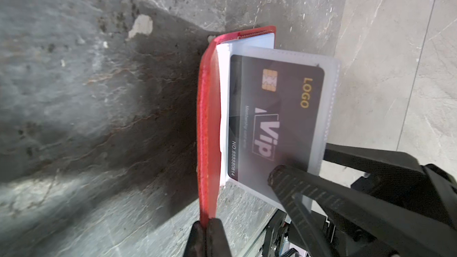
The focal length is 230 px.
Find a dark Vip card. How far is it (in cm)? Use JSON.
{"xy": [275, 89], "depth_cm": 12.6}
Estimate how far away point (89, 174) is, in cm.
8.8
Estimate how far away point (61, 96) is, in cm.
7.4
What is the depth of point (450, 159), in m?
0.526
